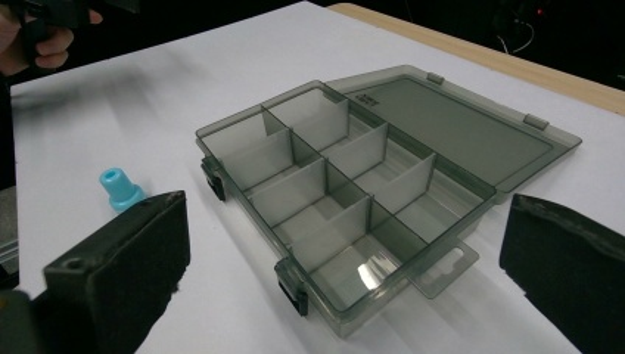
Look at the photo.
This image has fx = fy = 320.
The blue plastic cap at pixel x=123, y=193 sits 253 mm from the camera.
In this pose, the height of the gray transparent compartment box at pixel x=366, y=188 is 41 mm.
